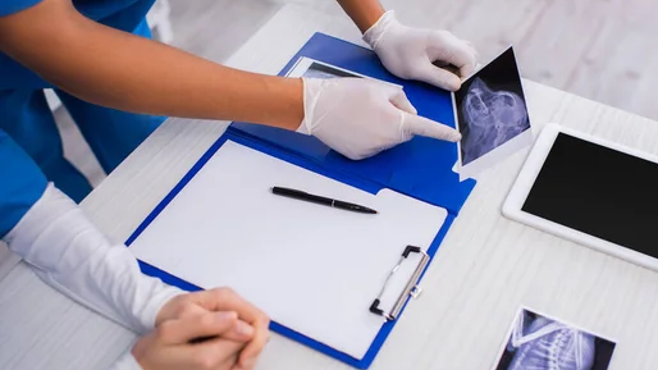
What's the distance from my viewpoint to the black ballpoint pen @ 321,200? 111.8 cm
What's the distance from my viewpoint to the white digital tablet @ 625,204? 112.3 cm
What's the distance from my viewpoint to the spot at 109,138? 140.4 cm
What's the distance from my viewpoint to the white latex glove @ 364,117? 115.1 cm
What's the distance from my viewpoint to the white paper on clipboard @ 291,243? 108.5 cm
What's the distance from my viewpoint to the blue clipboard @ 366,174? 115.7 cm
